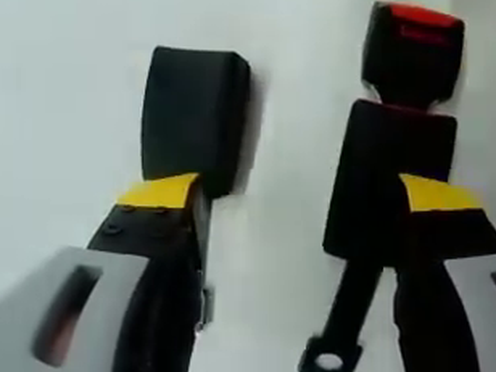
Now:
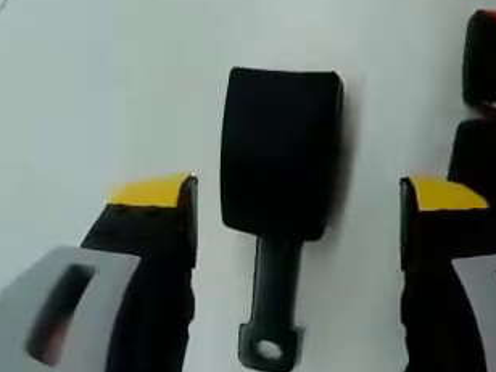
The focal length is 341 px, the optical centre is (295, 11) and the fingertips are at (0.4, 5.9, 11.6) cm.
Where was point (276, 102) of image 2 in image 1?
[188, 77]
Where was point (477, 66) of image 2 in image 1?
[372, 52]
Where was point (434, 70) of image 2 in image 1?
[337, 55]
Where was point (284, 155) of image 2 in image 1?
[189, 122]
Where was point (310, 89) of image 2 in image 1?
[215, 66]
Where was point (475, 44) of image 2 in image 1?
[373, 32]
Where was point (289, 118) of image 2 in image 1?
[195, 89]
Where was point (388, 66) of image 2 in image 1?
[293, 49]
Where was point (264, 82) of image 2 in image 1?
[179, 60]
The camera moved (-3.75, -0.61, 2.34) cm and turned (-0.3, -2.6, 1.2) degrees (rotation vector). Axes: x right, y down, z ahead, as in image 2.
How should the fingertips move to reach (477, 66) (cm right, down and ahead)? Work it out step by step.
In image 1: (372, 52)
Lens distortion: too large to triangulate
Estimated depth ≈ 13.6 cm
Right of the camera ≈ 8.2 cm
Down from the camera ≈ 2.5 cm
Offset = (right, down, depth) − fingertips = (8.2, 2.5, 13.6) − (0.4, 5.9, 11.6) = (7.8, -3.4, 2.0) cm
Between the fingers? no
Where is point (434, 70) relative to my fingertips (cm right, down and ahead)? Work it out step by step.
In image 1: (337, 55)
Lens distortion: too large to triangulate
Estimated depth ≈ 16.6 cm
Right of the camera ≈ 7.2 cm
Down from the camera ≈ 3.0 cm
Offset = (right, down, depth) − fingertips = (7.2, 3.0, 16.6) − (0.4, 5.9, 11.6) = (6.8, -2.9, 5.0) cm
Between the fingers? no
